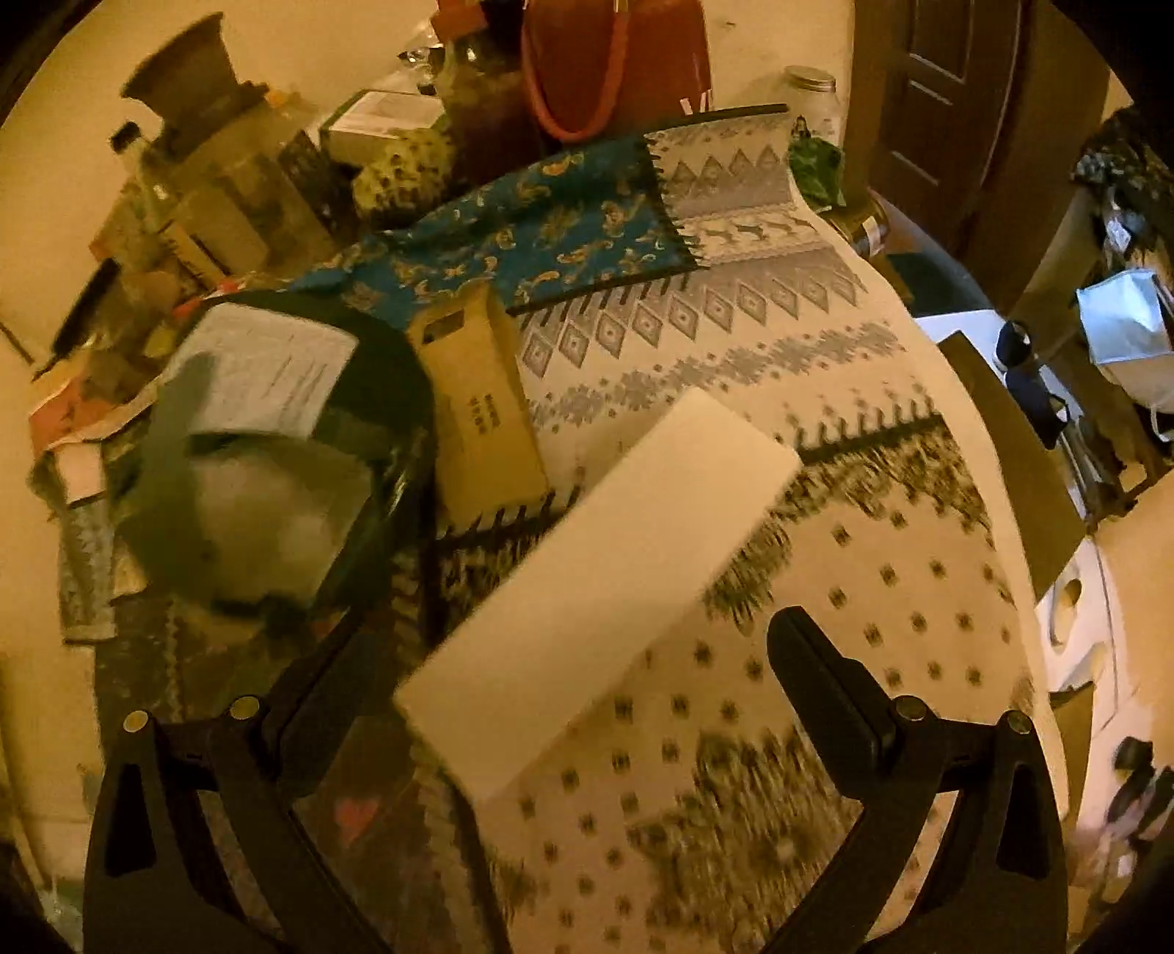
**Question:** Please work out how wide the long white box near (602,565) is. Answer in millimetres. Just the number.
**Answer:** 49

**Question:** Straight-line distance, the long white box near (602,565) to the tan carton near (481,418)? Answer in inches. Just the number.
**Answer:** 2.7

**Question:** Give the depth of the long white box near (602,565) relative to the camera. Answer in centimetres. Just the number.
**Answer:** 14.4

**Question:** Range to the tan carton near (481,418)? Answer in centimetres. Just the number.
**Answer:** 16.1

